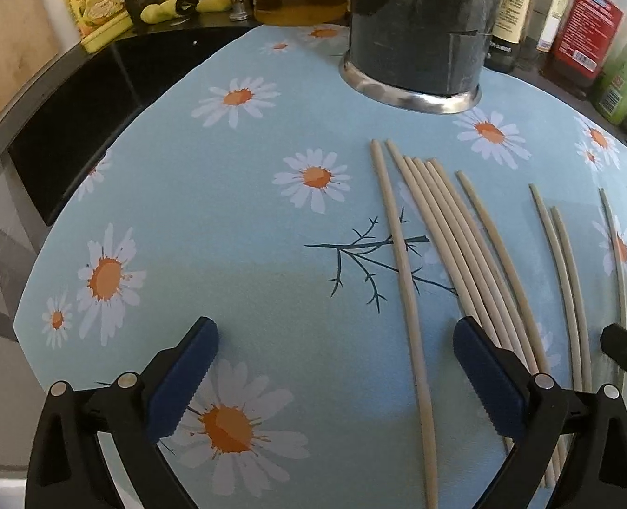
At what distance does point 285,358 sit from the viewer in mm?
112

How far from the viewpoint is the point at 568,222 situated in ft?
0.413

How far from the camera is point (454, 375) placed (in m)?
0.103

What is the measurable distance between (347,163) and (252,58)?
162 millimetres

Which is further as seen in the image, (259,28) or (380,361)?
(259,28)

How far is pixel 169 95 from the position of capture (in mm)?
197

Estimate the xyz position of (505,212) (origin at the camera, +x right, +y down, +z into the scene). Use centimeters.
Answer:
(10.6, -2.3, 13.2)

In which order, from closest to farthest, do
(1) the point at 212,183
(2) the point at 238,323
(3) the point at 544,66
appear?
(2) the point at 238,323 < (1) the point at 212,183 < (3) the point at 544,66

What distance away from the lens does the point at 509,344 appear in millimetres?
103

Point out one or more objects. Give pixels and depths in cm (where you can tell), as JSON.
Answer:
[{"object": "light blue tablecloth", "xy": [252, 263], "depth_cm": 13.0}, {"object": "yellow bottle", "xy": [96, 3]}, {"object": "tall dark cylindrical holder", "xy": [416, 17], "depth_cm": 11.3}]

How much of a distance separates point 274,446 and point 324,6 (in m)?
0.372

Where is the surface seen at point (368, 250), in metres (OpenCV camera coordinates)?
(0.025, -0.002, 0.129)

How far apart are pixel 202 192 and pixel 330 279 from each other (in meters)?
0.087

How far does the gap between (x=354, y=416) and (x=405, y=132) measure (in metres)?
0.158

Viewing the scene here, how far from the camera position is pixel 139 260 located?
0.136 meters

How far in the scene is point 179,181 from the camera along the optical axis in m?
0.155

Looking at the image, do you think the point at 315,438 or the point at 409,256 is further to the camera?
the point at 409,256

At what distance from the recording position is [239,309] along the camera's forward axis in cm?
12.2
